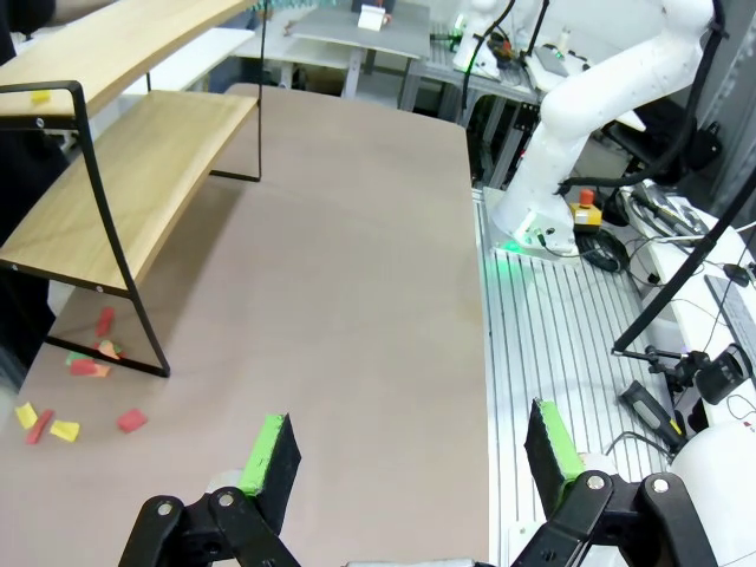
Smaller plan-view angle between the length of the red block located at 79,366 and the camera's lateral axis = 9°
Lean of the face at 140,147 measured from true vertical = 89°
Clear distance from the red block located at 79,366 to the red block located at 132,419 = 72mm
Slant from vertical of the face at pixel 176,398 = 90°
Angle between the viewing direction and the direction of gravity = 43°
